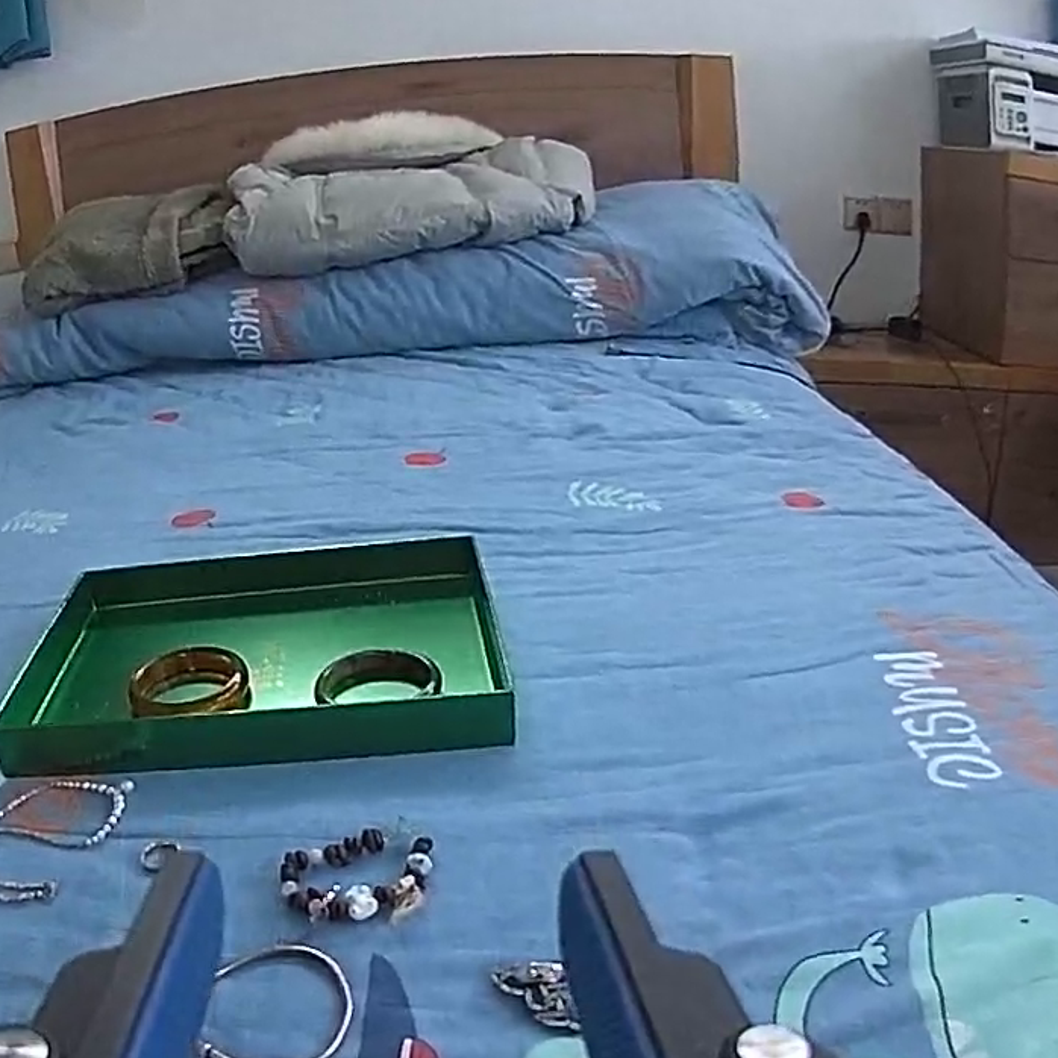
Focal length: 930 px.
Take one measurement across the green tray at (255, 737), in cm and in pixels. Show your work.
True span ≈ 31.9 cm
Edge pixels: (17, 677), (500, 639)
Span in pixels = √((500 - 17)² + (677 - 639)²) = 484 px
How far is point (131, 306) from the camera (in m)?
1.47
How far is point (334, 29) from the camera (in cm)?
166.8
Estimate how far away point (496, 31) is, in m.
1.64
